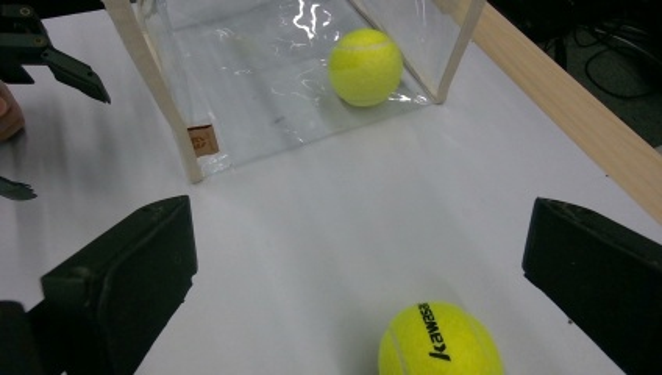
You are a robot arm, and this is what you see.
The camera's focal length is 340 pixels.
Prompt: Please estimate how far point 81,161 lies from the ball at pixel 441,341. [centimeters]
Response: about 30.7 cm

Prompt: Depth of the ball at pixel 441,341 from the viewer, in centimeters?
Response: about 17.0 cm

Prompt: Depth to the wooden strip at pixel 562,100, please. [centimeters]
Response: about 37.7 cm

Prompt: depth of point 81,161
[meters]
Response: about 0.285 m

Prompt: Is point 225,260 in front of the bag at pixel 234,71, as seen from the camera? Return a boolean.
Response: true

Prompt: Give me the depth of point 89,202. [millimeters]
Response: about 267 mm

